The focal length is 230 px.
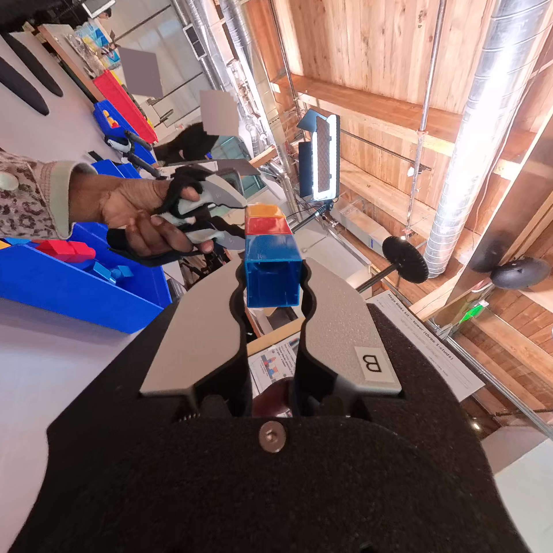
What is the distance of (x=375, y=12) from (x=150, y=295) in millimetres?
3637

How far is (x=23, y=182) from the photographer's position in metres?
0.208

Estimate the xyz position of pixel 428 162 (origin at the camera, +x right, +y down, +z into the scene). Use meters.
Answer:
(1.903, -1.426, 2.911)

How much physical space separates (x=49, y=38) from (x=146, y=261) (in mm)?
1712

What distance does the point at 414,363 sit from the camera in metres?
0.071

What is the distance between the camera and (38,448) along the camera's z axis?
0.263m

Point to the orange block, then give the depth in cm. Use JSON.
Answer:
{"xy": [263, 210], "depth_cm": 19.0}

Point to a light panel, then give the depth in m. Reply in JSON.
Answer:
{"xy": [325, 159], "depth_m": 0.799}

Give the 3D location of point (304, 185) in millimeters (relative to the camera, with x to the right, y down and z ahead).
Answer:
(125, -414, 1051)

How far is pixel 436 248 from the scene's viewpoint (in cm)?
249.0

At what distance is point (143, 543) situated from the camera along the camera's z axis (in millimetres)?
37

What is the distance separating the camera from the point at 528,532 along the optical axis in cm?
275.2

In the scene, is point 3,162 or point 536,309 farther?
point 536,309

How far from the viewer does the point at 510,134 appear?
6.410 ft

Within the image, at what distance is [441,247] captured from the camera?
2.438 m

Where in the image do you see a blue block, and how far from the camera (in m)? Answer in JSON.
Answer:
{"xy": [272, 281], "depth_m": 0.138}

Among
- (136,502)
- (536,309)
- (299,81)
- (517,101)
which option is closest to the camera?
(136,502)

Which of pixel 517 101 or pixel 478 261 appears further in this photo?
pixel 478 261

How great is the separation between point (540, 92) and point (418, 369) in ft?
9.523

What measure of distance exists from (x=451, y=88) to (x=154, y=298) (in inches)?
125.04

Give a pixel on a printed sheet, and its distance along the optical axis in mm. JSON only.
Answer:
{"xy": [425, 344], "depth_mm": 549}
